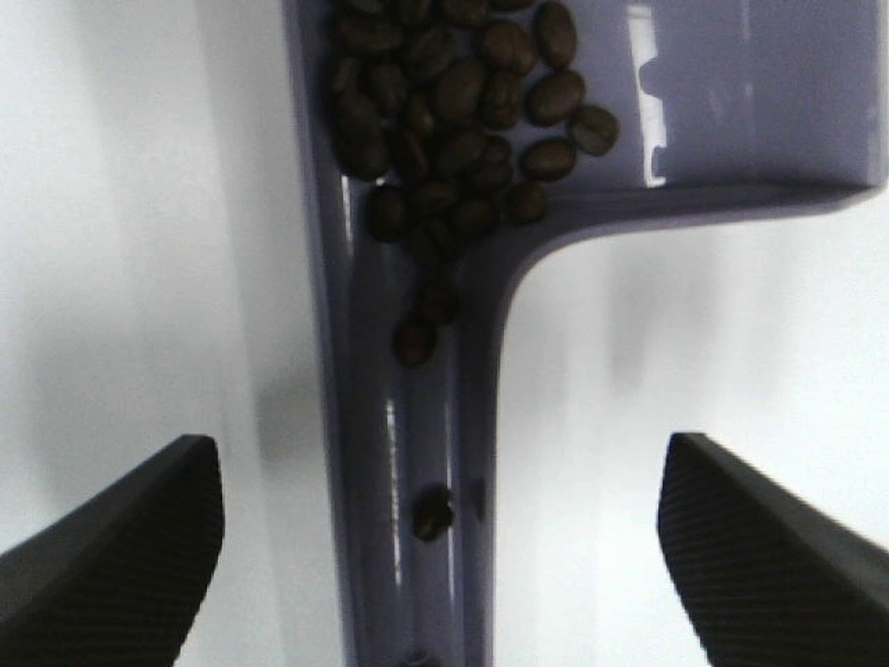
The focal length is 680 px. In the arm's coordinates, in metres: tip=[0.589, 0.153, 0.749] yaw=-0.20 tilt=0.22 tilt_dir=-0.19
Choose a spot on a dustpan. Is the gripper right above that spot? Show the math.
Dustpan: pixel (417, 278)
Spot straight below the gripper: (405, 393)
Gap right in the image ≈ 0.003 m
Gap up in the image ≈ 0.026 m
Image right, in the arm's axes = (cos(yaw), sin(yaw)) = (cos(-0.20), sin(-0.20)) = (0.980, -0.199)
Image up, in the arm's axes = (-sin(yaw), cos(yaw)) = (0.199, 0.980)
Move = gap right * image right + gap up * image up = 0.003 * (0.980, -0.199) + 0.026 * (0.199, 0.980) = (0.008, 0.025) m
Target = tip + move = (0.589, 0.153) + (0.008, 0.025) = (0.597, 0.178) m
Length of the move = sqrt(0.008^2 + 0.025^2) = 0.026 m
Lined up (within 0.02 m)? 0.026 >= 0.02, so no
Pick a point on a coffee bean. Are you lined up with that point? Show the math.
Coffee bean: pixel (459, 111)
Spot straight below the gripper: (405, 393)
Gap right in the image ≈ 0.011 m
Gap up in the image ≈ 0.060 m
Image right, in the arm's axes = (cos(yaw), sin(yaw)) = (cos(-0.20), sin(-0.20)) = (0.980, -0.199)
Image up, in the arm's axes = (-sin(yaw), cos(yaw)) = (0.199, 0.980)
Move = gap right * image right + gap up * image up = 0.011 * (0.980, -0.199) + 0.060 * (0.199, 0.980) = (0.023, 0.057) m
Target = tip + move = (0.589, 0.153) + (0.023, 0.057) = (0.612, 0.210) m
Length of the move = sqrt(0.023^2 + 0.057^2) = 0.061 m
Lined up (within 0.02 m)? 0.061 >= 0.02, so no
